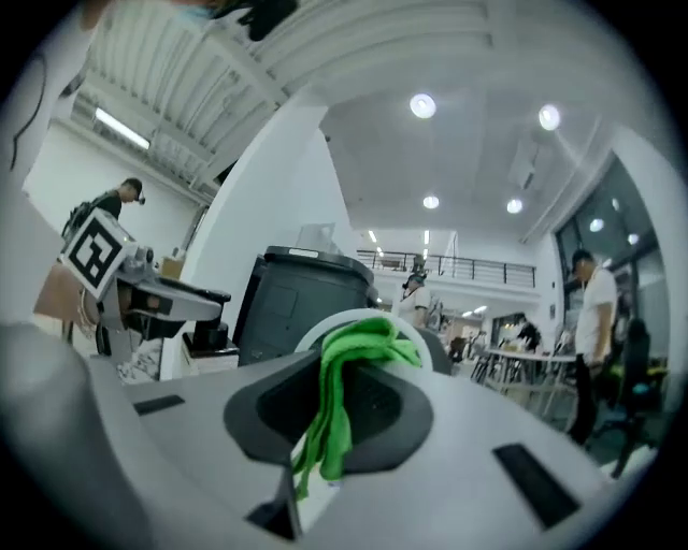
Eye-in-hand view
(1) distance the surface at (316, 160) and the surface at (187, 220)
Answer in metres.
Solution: Straight line: 2.734 metres.
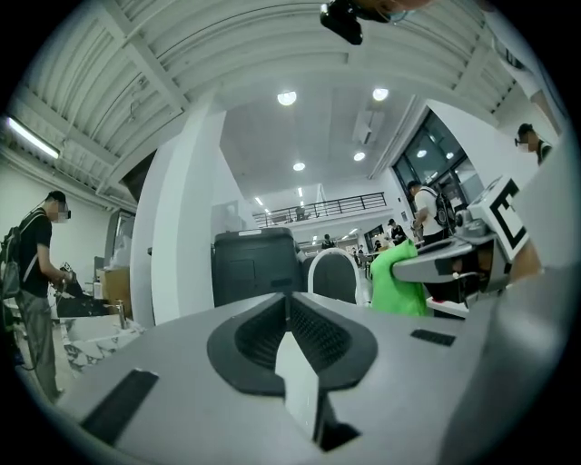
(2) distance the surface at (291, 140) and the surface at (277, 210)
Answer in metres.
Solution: Straight line: 3.171 metres.
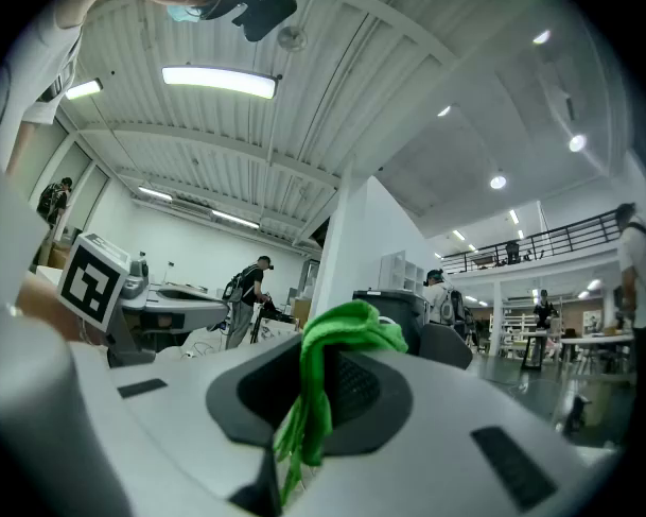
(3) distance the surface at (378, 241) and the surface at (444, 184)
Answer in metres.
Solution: Straight line: 3.508 metres.
